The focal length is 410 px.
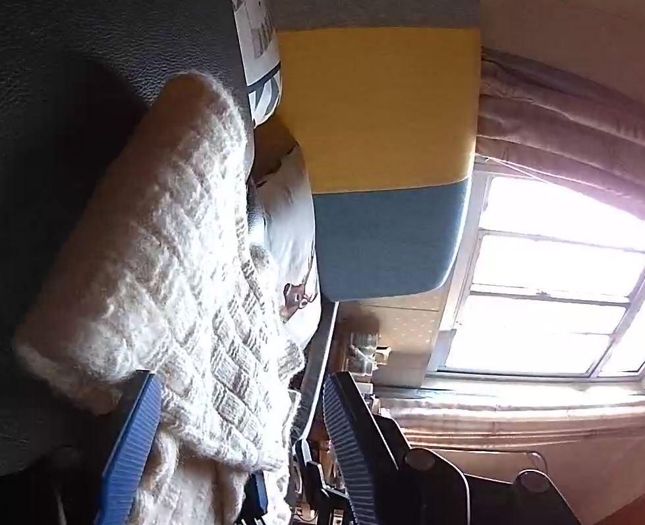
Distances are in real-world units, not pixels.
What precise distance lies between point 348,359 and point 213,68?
1437 millimetres

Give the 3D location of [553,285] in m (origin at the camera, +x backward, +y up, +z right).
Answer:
(-1.527, -0.090, 1.001)

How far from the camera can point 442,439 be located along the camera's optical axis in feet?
6.021

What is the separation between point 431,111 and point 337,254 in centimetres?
43.9

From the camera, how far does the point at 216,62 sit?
0.234m

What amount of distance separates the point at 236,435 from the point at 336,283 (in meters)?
0.934

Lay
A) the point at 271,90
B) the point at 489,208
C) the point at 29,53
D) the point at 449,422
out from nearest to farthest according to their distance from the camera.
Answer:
the point at 29,53 → the point at 271,90 → the point at 489,208 → the point at 449,422

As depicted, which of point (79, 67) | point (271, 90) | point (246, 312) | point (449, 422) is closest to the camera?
point (79, 67)

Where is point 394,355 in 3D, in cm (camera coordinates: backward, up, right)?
(-181.3, -41.9, 33.9)

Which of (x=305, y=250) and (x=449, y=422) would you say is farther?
(x=449, y=422)

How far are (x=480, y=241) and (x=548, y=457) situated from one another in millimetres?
1647

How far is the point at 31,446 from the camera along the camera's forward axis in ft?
0.320

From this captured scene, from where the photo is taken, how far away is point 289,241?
2.643 feet

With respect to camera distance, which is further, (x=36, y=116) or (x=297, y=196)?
(x=297, y=196)

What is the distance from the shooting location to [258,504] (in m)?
0.298

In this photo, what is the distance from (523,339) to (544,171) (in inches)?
40.92

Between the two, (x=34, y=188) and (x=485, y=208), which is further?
(x=485, y=208)

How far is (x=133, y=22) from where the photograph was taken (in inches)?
5.61

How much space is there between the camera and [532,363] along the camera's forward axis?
185.0 centimetres

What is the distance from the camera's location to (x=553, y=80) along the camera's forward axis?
2.921 feet

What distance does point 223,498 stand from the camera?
0.788 ft

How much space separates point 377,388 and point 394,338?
0.378 metres

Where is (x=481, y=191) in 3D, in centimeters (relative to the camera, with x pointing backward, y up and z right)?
(-129.6, 23.7, 55.3)
